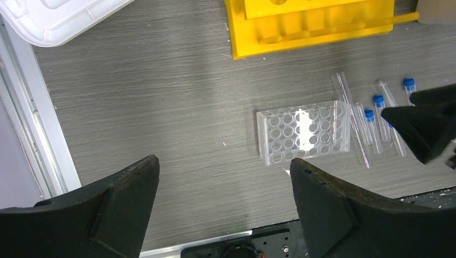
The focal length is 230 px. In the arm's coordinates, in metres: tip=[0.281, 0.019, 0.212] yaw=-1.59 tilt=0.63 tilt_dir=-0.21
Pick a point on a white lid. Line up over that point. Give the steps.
White lid: pixel (48, 21)
Spot straight below the gripper: (207, 108)
Gap right in the image ~ -0.185 m
Gap up in the image ~ 0.110 m
Image right, in the arm's axes = (cos(yaw), sin(yaw)) = (cos(-1.59), sin(-1.59)) = (-0.019, -1.000)
Image up, in the arm's axes = (-sin(yaw), cos(yaw)) = (1.000, -0.019)
Move = gap right * image right + gap up * image up = -0.185 * (-0.019, -1.000) + 0.110 * (1.000, -0.019) = (0.114, 0.183) m
New position = tip + move = (0.281, 0.019) + (0.114, 0.183) = (0.395, 0.202) m
Distance to move = sqrt(0.114**2 + 0.183**2) = 0.216 m
Lined up before the move (within 0.02 m)? 0.216 >= 0.02, so no
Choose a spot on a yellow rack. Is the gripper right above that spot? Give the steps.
Yellow rack: pixel (274, 25)
Spot straight below the gripper: (207, 108)
Gap right in the image ~ 0.090 m
Gap up in the image ~ 0.111 m
Image right, in the arm's axes = (cos(yaw), sin(yaw)) = (cos(-1.59), sin(-1.59)) = (-0.019, -1.000)
Image up, in the arm's axes = (-sin(yaw), cos(yaw)) = (1.000, -0.019)
Move = gap right * image right + gap up * image up = 0.090 * (-0.019, -1.000) + 0.111 * (1.000, -0.019) = (0.109, -0.092) m
New position = tip + move = (0.281, 0.019) + (0.109, -0.092) = (0.390, -0.073) m
Distance to move = sqrt(0.109**2 + (-0.092)**2) = 0.143 m
Lined up (within 0.02 m)? 0.143 >= 0.02, so no
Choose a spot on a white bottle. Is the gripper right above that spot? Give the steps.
White bottle: pixel (436, 10)
Spot straight below the gripper: (207, 108)
Gap right in the image ~ 0.307 m
Gap up in the image ~ 0.131 m
Image right, in the arm's axes = (cos(yaw), sin(yaw)) = (cos(-1.59), sin(-1.59)) = (-0.019, -1.000)
Image up, in the arm's axes = (-sin(yaw), cos(yaw)) = (1.000, -0.019)
Move = gap right * image right + gap up * image up = 0.307 * (-0.019, -1.000) + 0.131 * (1.000, -0.019) = (0.125, -0.309) m
New position = tip + move = (0.281, 0.019) + (0.125, -0.309) = (0.406, -0.290) m
Distance to move = sqrt(0.125**2 + (-0.309)**2) = 0.333 m
Lined up (within 0.02 m)? 0.333 >= 0.02, so no
